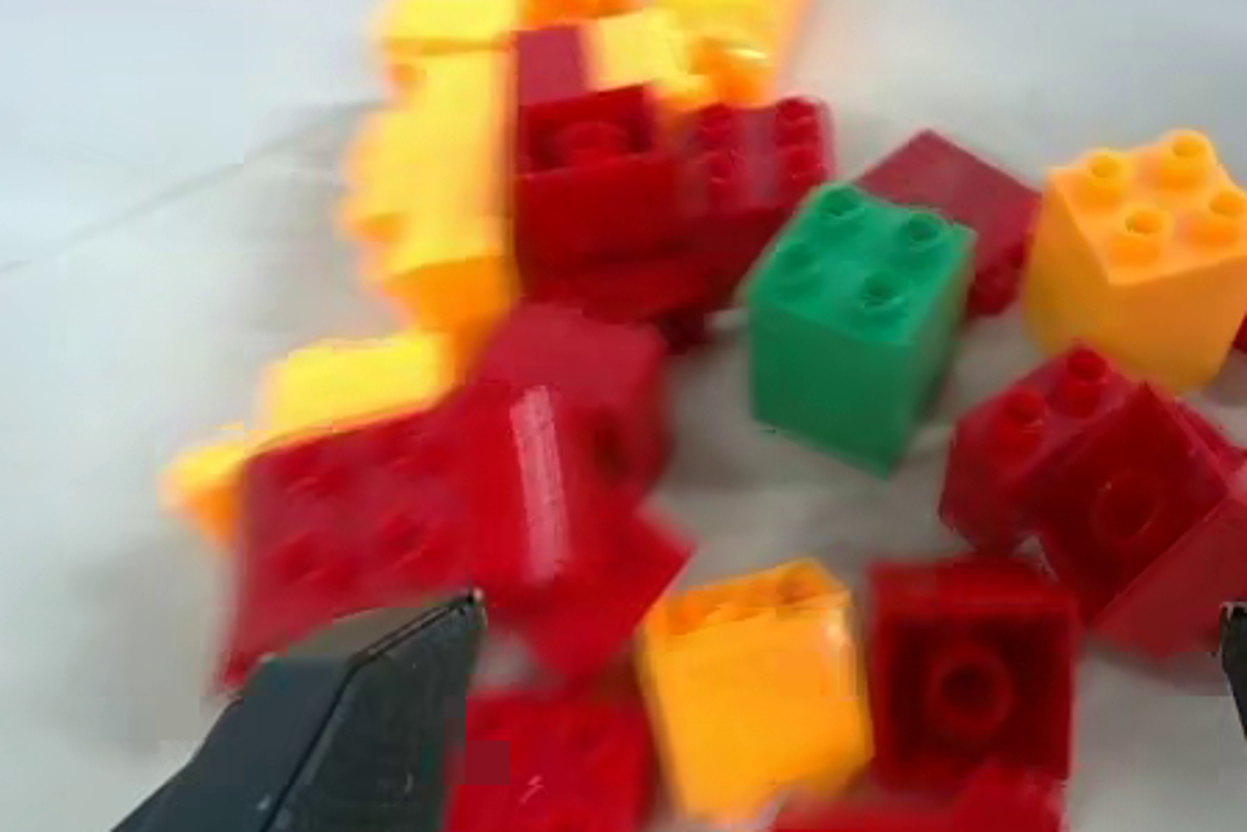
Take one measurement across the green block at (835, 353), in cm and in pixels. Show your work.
True size: about 4.6 cm
Opposite edges: (797, 440), (901, 207)
Apparent size = sqrt((901 - 797)^2 + (440 - 207)^2) = 255 px
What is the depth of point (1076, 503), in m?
0.175
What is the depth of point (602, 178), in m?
0.200
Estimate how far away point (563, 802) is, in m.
0.159
